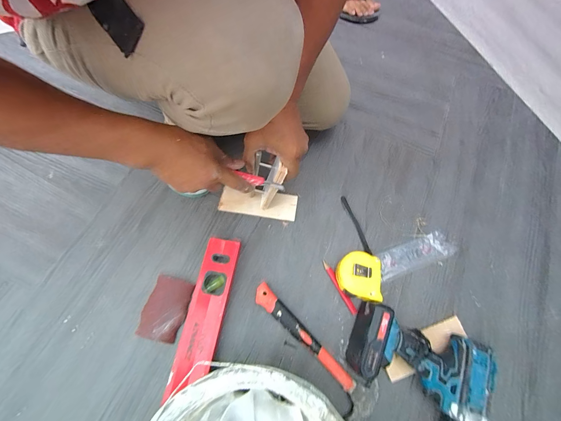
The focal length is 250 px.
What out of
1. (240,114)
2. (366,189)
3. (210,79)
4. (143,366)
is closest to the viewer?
(210,79)

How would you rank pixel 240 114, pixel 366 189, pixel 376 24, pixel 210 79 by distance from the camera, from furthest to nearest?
pixel 376 24 > pixel 366 189 > pixel 240 114 > pixel 210 79

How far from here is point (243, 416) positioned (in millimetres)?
344

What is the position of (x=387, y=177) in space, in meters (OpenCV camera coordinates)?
(0.239, -0.074, 0.570)

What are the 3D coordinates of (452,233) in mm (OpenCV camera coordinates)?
(353, 46, 523)

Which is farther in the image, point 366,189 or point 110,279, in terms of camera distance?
point 366,189

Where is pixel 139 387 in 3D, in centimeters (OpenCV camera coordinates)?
(-22.9, 28.8, 41.4)

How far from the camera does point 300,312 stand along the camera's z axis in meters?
0.463

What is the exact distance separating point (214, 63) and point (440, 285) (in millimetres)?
523

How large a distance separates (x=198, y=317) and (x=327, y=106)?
455 mm

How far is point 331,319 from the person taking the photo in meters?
0.459

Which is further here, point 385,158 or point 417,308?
point 385,158

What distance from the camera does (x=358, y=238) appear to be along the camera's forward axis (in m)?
0.513

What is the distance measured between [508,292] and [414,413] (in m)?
0.288

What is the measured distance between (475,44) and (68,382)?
1240 millimetres

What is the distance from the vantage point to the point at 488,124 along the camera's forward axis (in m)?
0.632

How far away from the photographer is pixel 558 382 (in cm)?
43.1

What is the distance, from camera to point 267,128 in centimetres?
37.0

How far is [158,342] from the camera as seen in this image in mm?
425

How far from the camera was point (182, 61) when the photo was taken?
207 mm

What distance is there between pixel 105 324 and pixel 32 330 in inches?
4.90

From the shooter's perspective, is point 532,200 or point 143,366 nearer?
point 143,366

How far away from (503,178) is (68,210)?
945 mm
